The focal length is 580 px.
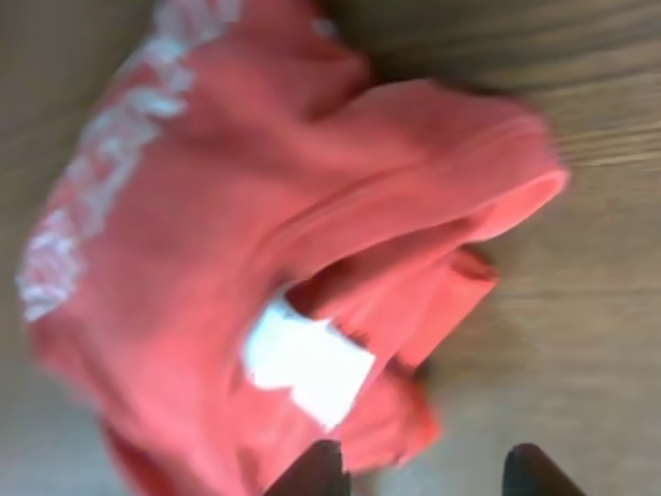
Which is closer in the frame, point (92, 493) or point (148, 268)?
point (148, 268)

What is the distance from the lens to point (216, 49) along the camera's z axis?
0.231m

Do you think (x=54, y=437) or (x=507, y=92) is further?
(x=54, y=437)

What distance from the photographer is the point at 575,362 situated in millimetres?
197

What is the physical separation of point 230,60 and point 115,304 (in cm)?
12.3

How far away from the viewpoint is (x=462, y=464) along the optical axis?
0.228m

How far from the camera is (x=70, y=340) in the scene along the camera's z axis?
317mm

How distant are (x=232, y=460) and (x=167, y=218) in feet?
0.348

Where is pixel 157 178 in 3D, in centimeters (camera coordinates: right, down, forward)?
(-6.9, -2.8, 25.3)

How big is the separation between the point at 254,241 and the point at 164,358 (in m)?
0.074

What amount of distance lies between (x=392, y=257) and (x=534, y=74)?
8.1 cm

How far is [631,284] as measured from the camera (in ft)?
0.602

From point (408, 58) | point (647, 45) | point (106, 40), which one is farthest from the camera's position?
point (106, 40)

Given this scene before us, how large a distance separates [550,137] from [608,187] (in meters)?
0.026

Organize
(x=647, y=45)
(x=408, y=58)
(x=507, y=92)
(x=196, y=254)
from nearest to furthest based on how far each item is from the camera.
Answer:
1. (x=647, y=45)
2. (x=507, y=92)
3. (x=408, y=58)
4. (x=196, y=254)

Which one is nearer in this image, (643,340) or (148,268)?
(643,340)

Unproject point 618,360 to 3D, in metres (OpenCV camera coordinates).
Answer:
(0.100, 0.039, 0.188)

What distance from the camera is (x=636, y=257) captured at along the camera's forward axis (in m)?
0.182

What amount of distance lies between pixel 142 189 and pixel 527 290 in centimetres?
16.3

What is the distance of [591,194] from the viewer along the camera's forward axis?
188mm

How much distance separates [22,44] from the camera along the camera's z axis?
0.360m

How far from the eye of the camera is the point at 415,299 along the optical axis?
0.700 ft

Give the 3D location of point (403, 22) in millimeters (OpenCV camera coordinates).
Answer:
(28, -86, 222)
